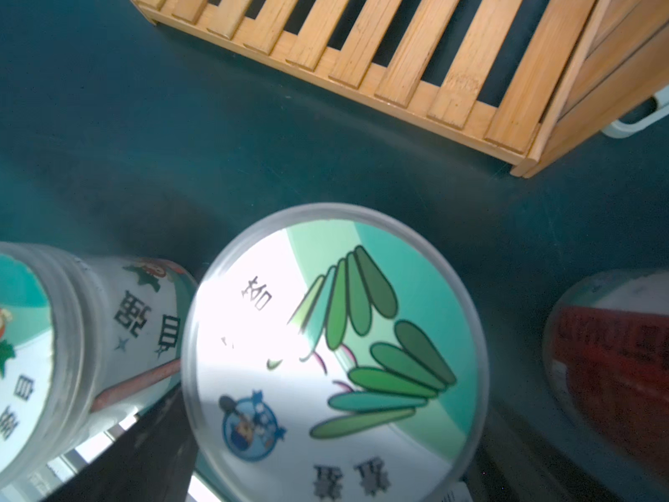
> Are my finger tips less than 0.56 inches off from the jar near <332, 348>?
no
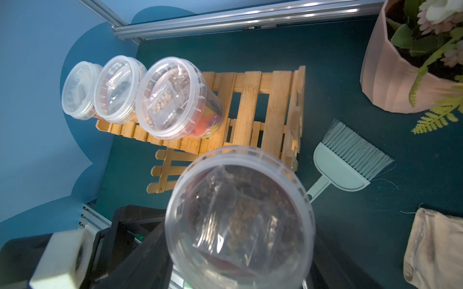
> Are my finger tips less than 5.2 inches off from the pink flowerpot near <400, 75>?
no
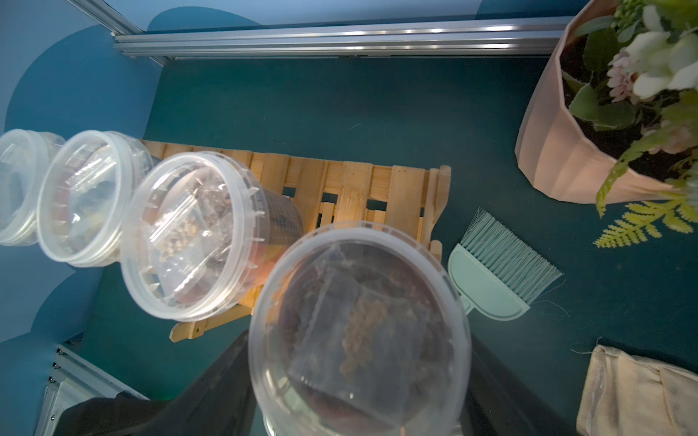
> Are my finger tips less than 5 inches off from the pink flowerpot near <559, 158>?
no
